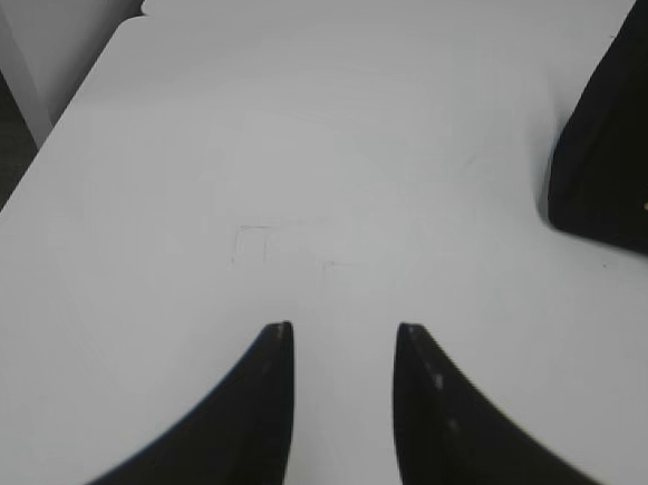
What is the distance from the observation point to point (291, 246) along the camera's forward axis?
0.39m

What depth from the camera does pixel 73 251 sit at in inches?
15.19

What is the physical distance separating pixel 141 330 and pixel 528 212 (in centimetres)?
28.1

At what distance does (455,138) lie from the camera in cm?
45.6

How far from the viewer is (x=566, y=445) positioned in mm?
304

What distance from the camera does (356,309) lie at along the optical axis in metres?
0.35

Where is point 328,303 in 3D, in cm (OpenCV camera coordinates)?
(0.3, 4.0, 35.7)

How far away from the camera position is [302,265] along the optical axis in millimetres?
376

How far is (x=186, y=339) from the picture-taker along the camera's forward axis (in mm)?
342

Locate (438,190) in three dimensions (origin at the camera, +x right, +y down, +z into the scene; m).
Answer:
(0.088, -0.040, 0.419)

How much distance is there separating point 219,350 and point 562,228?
26.7cm

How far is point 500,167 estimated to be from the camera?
0.43 metres

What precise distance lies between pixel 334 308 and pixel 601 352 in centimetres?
16.5

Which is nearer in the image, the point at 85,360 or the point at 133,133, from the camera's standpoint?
the point at 85,360

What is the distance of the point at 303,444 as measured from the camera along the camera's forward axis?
30.5cm

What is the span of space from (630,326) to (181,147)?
0.35 metres

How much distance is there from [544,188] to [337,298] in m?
0.19

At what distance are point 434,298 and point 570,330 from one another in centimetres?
8.5

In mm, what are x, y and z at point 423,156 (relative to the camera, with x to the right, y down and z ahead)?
(81, -70, 443)
